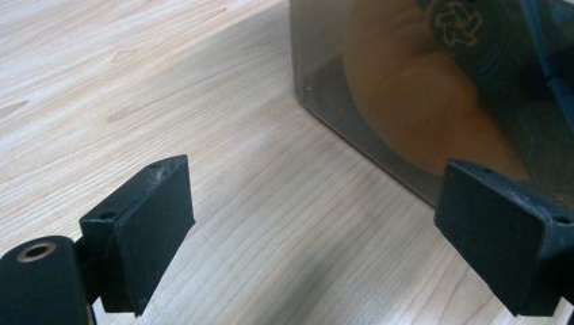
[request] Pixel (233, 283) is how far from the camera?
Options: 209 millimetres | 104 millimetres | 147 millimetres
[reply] 147 millimetres
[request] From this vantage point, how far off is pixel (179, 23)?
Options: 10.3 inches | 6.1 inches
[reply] 10.3 inches
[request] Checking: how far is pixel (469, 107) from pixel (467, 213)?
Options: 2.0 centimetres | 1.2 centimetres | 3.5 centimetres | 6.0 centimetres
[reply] 6.0 centimetres
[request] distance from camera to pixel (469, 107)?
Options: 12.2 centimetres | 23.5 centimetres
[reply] 12.2 centimetres
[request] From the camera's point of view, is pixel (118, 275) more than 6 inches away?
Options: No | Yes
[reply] No
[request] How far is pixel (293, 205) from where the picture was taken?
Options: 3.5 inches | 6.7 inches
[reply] 6.7 inches
